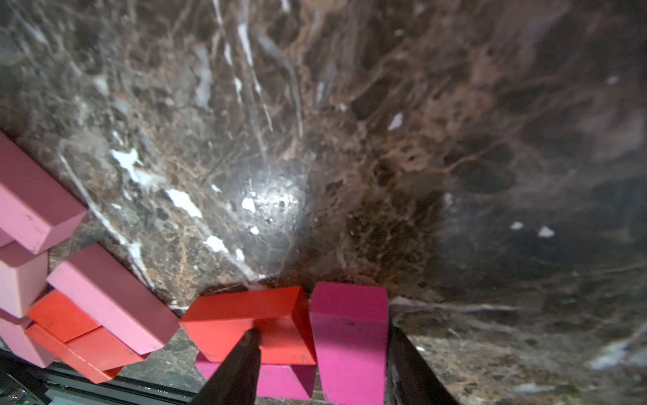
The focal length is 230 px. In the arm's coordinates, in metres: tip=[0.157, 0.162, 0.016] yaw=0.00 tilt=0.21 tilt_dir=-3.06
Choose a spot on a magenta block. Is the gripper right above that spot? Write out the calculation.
Magenta block: at (350, 337)
Spot straight below the gripper: (322, 337)
Offset right in the image ~ 0.012 m
Offset up in the image ~ 0.011 m
Image right, in the arm's axes = (cos(yaw), sin(yaw)) = (cos(0.00), sin(0.00)) = (1.000, 0.000)
Image up, in the arm's axes = (-sin(yaw), cos(yaw)) = (0.000, 1.000)
Move = offset right * image right + offset up * image up = 0.012 * (1.000, 0.000) + 0.011 * (0.000, 1.000) = (0.012, 0.011) m
Goal = tip + move = (0.157, 0.162) + (0.012, 0.011) = (0.169, 0.173) m
Distance to move = sqrt(0.012**2 + 0.011**2) = 0.016 m
Lined up (within 0.02 m)? 0.016 < 0.02, so yes
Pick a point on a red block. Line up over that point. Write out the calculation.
Red block: at (245, 308)
Spot straight below the gripper: (322, 337)
Offset right in the image ~ -0.033 m
Offset up in the image ~ 0.009 m
Image right, in the arm's axes = (cos(yaw), sin(yaw)) = (cos(0.00), sin(0.00)) = (1.000, 0.000)
Image up, in the arm's axes = (-sin(yaw), cos(yaw)) = (0.000, 1.000)
Move = offset right * image right + offset up * image up = -0.033 * (1.000, 0.000) + 0.009 * (0.000, 1.000) = (-0.033, 0.009) m
Goal = tip + move = (0.157, 0.162) + (-0.033, 0.009) = (0.124, 0.171) m
Distance to move = sqrt((-0.033)**2 + 0.009**2) = 0.034 m
Lined up before moving (within 0.02 m)? 0.034 >= 0.02, so no
